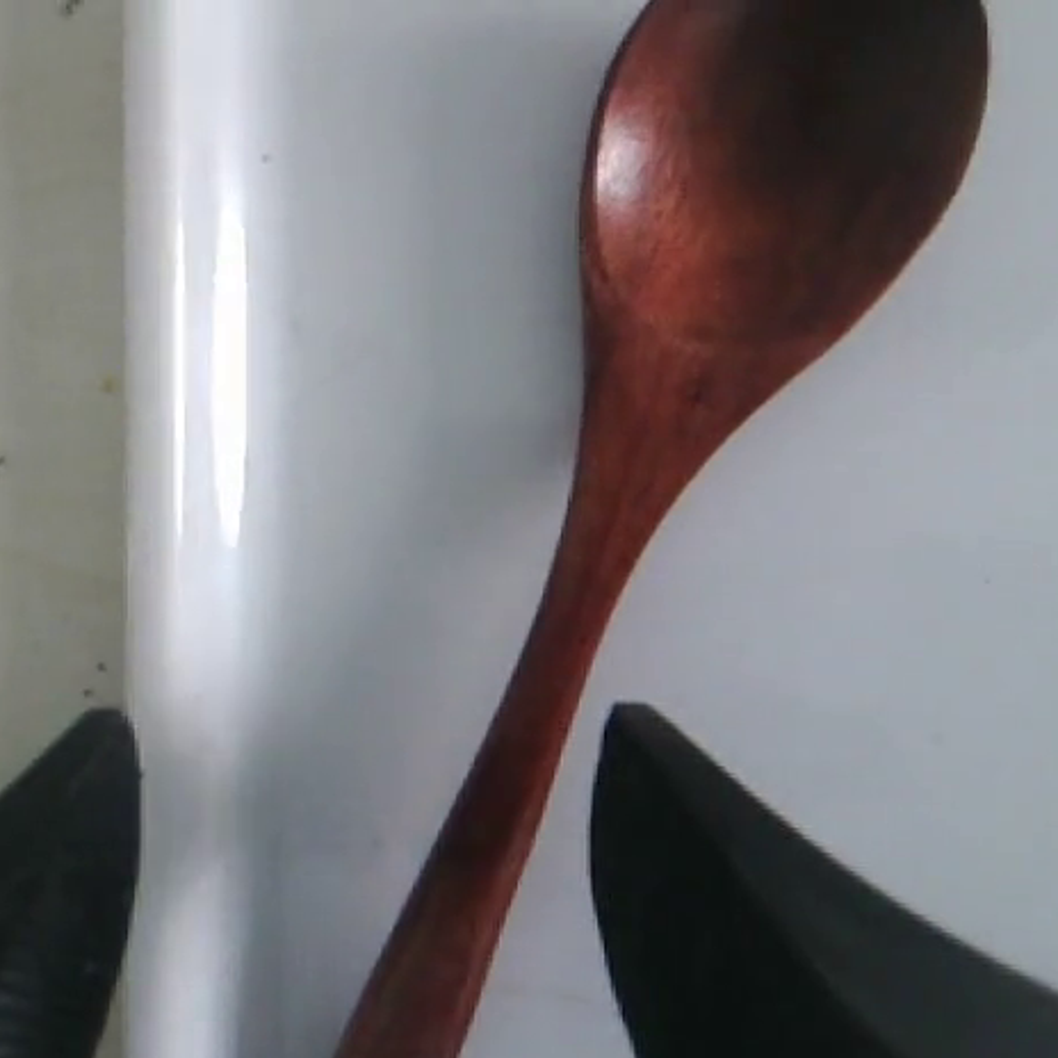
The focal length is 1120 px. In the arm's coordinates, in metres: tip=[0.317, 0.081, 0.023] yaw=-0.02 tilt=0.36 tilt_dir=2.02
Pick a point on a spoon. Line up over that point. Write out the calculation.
Spoon: at (783, 142)
Spot straight below the gripper: (406, 728)
Gap right in the picture ≈ 0.044 m
Gap up in the picture ≈ 0.076 m
Picture right, in the arm's axes = (cos(yaw), sin(yaw)) = (cos(-0.02), sin(-0.02)) = (1.000, -0.020)
Picture up, in the arm's axes = (-sin(yaw), cos(yaw)) = (0.020, 1.000)
Move = gap right * picture right + gap up * picture up = 0.044 * (1.000, -0.020) + 0.076 * (0.020, 1.000) = (0.046, 0.075) m
New position = tip + move = (0.317, 0.081) + (0.046, 0.075) = (0.363, 0.156) m
Distance to move = sqrt(0.046^2 + 0.075^2) = 0.088 m
Lined up to begin with (within 0.02 m)? 0.088 >= 0.02, so no
